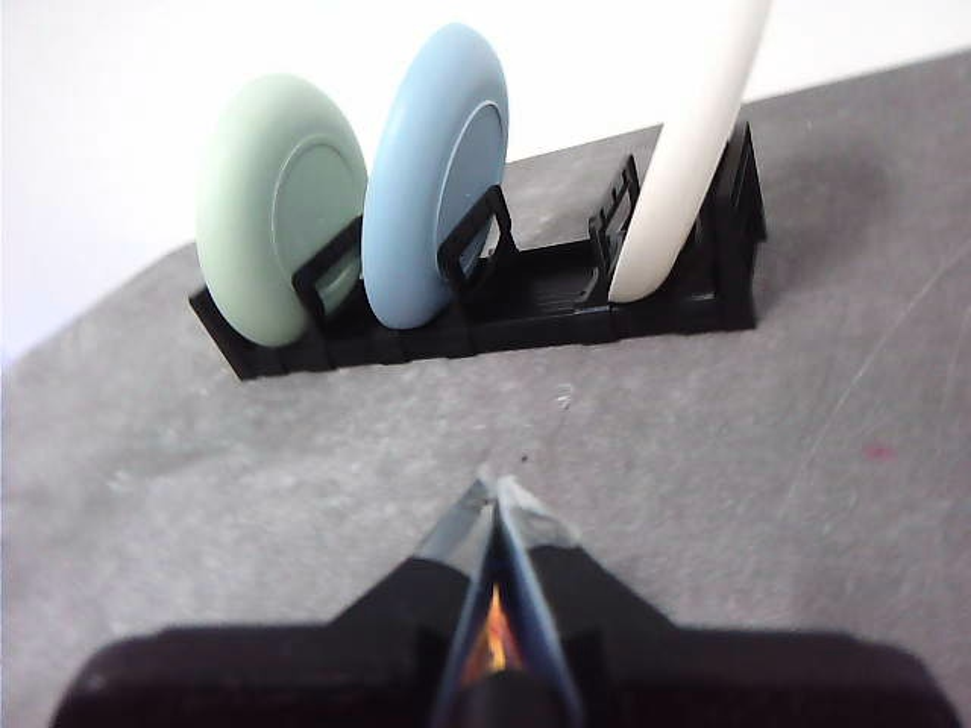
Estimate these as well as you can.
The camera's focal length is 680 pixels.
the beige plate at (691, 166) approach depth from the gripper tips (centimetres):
20.6
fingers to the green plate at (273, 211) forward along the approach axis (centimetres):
33.6
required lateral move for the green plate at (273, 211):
left
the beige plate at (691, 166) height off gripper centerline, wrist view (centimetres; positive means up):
4.3
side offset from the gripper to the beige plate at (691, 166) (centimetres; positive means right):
8.8
